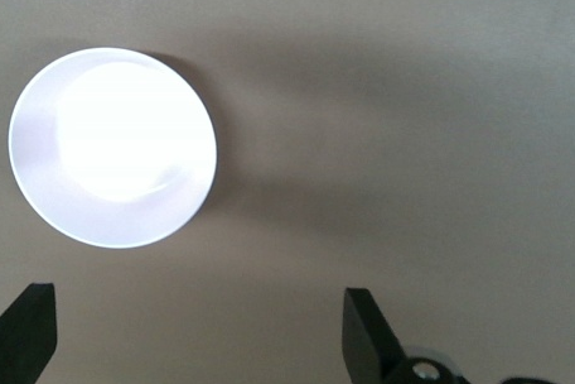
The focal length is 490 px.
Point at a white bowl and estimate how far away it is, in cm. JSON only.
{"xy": [114, 138], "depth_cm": 32.4}
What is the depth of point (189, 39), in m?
0.311
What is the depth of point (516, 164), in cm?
33.0
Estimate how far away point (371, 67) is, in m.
0.315
